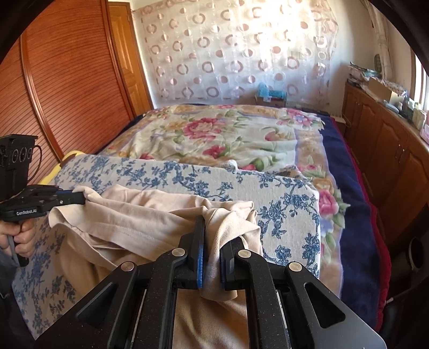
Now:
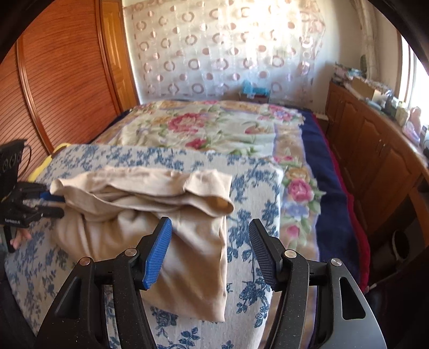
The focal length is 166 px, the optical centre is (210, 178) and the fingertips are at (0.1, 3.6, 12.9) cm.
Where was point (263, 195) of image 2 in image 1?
[303, 226]
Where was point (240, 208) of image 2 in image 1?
[279, 245]
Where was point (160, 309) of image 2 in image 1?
out of view
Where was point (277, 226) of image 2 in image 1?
[318, 263]
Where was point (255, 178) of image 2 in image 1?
[293, 205]
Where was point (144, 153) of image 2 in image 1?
[160, 170]
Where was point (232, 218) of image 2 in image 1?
[270, 257]
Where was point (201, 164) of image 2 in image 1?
[230, 187]
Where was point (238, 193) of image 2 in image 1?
[275, 226]
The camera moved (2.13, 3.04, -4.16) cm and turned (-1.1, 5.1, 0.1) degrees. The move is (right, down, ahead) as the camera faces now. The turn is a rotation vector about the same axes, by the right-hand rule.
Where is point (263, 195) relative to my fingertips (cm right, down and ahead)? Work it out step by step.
Same point in image 1: (303, 226)
Lens distortion: too large to triangulate
Estimated depth ≈ 21.8 cm
Right of the camera ≈ 7.2 cm
Down from the camera ≈ 2.3 cm
From the fingertips = (right, down, depth) − fingertips = (7.2, 2.3, 21.8) − (0.1, 3.6, 12.9) = (7.1, -1.3, 8.9) cm
If I closed now, would that point be between the fingertips? no
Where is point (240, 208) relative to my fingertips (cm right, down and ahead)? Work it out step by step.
Same point in image 1: (279, 245)
Lens distortion: too large to triangulate
Estimated depth ≈ 20.6 cm
Right of the camera ≈ 3.9 cm
Down from the camera ≈ 3.9 cm
From the fingertips = (right, down, depth) − fingertips = (3.9, 3.9, 20.6) − (0.1, 3.6, 12.9) = (3.8, 0.3, 7.7) cm
If I closed now, would that point be between the fingertips? no
